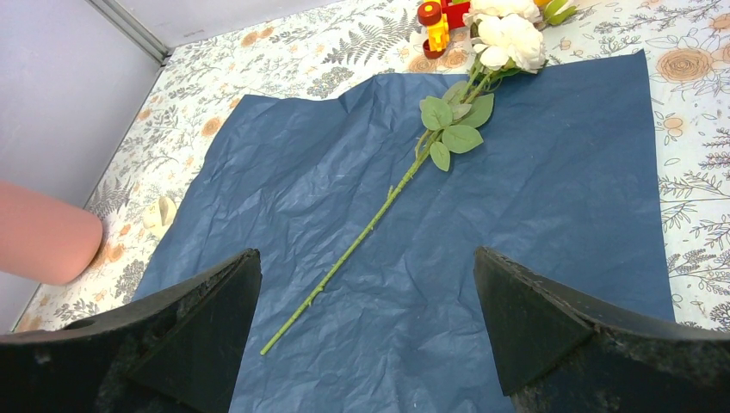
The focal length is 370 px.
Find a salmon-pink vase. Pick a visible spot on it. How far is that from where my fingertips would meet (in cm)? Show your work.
Where the fingertips would meet: at (366, 256), depth ≈ 14.9 cm
Salmon-pink vase: at (52, 232), depth ≈ 52.7 cm
Ahead = object depth - fingertip depth = 52.7 - 14.9 = 37.8 cm
Right of the fingertips ≈ -45.3 cm
Down from the fingertips ≈ 1.3 cm
Straight-line distance = √(ahead² + right² + down²) = √(37.8² + (-45.3)² + 1.3²) = 59.0 cm
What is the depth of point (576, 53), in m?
0.384
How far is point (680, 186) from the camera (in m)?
0.290
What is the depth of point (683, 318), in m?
0.253
